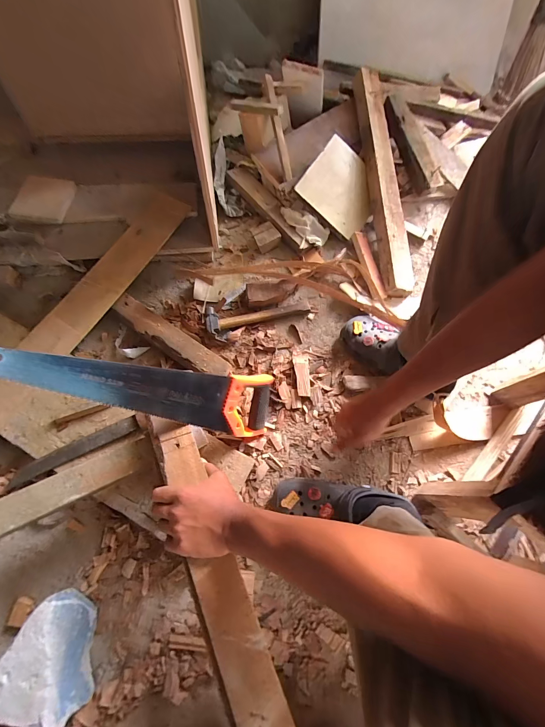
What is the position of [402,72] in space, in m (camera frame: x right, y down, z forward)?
(0.436, -0.971, 1.015)

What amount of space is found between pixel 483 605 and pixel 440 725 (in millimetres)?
67

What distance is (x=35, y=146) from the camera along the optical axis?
838mm

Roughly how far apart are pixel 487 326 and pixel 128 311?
65.5cm

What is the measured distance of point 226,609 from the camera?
0.371m

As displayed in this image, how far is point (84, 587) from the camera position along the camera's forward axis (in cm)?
49.5

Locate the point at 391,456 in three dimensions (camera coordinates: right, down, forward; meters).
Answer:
(0.242, 0.189, 0.612)

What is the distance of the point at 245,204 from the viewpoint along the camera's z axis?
0.821 m

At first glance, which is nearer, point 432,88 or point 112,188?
point 112,188

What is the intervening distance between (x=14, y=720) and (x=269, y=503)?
16.71 inches

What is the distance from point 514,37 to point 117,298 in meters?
1.575

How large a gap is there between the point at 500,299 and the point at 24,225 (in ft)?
3.139

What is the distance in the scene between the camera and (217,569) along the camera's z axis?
1.267 feet

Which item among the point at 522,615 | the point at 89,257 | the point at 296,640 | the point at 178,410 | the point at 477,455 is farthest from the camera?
the point at 89,257

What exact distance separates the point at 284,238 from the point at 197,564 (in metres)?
0.700

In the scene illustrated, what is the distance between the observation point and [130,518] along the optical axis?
51.5 centimetres

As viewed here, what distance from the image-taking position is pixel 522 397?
0.615 m

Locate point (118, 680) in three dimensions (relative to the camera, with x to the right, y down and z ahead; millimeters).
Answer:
(-232, 477, 449)

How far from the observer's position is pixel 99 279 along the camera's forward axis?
2.257 ft

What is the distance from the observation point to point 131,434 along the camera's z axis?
1.850ft

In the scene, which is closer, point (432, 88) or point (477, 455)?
point (477, 455)

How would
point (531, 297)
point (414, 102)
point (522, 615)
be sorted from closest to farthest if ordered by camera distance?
point (522, 615) → point (531, 297) → point (414, 102)

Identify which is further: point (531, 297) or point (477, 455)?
point (477, 455)
